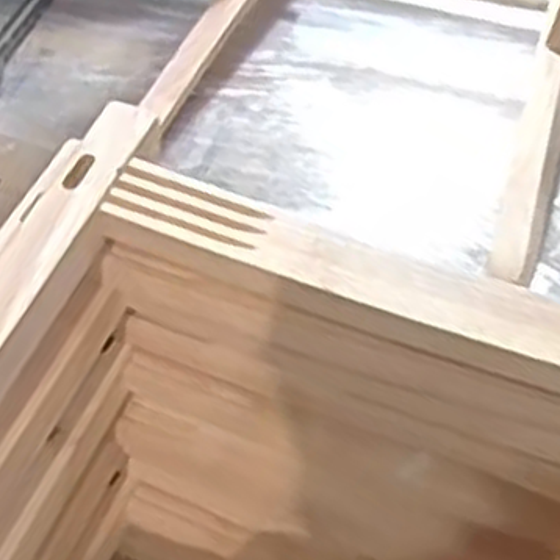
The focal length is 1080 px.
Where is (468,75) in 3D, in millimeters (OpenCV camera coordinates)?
(219, -238, 1265)

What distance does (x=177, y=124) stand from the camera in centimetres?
109.7

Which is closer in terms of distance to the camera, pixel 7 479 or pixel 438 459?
pixel 7 479

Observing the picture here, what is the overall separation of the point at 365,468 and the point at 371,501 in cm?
2.8

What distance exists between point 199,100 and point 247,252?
1.985ft

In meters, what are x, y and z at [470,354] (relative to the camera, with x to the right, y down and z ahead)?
(0.096, 0.037, 0.564)

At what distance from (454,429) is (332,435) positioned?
0.078 metres

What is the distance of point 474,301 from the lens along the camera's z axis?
55.7cm

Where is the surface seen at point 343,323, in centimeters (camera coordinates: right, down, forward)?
(3.3, 2.3, 58.3)

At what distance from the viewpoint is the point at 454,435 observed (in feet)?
2.074

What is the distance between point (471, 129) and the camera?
1167 millimetres

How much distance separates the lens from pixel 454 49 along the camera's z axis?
1296 millimetres

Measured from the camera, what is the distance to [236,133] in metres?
1.111

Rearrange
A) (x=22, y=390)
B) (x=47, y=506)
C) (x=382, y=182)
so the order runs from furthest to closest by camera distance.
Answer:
1. (x=382, y=182)
2. (x=47, y=506)
3. (x=22, y=390)

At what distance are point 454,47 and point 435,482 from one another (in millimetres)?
759

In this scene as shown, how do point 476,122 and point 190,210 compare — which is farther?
point 476,122

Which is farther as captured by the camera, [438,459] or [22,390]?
[438,459]

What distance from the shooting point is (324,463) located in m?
0.686

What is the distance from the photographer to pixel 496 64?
4.180 ft

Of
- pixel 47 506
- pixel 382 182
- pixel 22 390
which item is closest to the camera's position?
pixel 22 390

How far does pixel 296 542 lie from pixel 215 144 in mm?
471

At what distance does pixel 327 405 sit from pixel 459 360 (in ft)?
0.338

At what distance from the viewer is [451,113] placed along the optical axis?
1187 millimetres
